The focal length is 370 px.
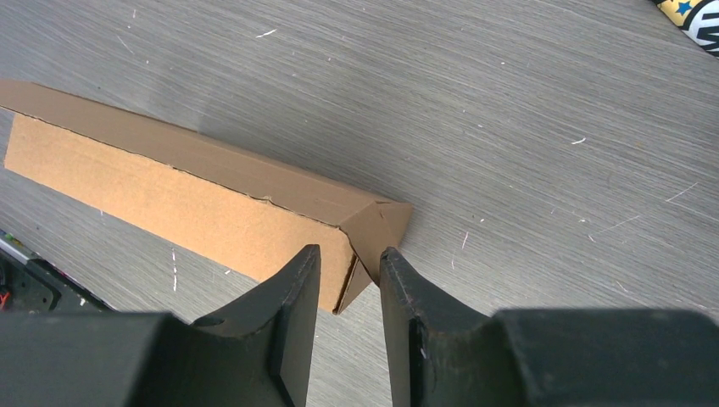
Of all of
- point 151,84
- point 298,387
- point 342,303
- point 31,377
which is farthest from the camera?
point 151,84

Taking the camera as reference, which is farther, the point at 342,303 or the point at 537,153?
the point at 537,153

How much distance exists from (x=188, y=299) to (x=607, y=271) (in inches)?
16.93

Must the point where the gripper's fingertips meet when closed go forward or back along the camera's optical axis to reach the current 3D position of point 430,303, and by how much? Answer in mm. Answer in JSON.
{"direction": "back", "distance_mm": 65}

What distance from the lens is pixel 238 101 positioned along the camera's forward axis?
0.415 meters

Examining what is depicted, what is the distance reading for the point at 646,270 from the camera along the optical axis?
31.8 cm

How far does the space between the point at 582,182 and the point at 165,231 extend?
13.50 inches

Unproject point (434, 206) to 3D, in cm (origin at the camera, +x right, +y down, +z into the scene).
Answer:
(7.8, -0.2, 36.1)

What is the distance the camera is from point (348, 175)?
382 millimetres

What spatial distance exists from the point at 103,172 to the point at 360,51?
267mm

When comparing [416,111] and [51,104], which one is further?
[416,111]

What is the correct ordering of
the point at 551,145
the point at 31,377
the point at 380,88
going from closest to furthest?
the point at 31,377 → the point at 551,145 → the point at 380,88

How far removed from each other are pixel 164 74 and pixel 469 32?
35.2 centimetres

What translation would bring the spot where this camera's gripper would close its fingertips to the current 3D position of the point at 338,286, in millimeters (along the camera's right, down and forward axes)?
(-6, 23, 44)

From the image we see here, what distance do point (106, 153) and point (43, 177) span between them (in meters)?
0.056

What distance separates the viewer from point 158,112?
1.441 feet

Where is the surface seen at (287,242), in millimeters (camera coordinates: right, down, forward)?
(-37, 18, 200)

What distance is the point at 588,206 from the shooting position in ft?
1.082

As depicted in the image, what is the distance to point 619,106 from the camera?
327 mm

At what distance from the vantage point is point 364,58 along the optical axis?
384 millimetres

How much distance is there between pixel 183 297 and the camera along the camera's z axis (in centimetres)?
42.1

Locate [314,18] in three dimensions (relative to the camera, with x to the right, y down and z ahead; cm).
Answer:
(-4.4, -20.7, 39.8)

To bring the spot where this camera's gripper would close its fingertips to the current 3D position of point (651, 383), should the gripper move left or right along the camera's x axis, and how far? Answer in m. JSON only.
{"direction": "right", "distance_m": 0.028}

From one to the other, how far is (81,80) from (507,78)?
51.4cm

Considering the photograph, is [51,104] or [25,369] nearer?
[25,369]

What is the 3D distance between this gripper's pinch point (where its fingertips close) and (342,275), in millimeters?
47

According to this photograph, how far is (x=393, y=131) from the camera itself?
373mm
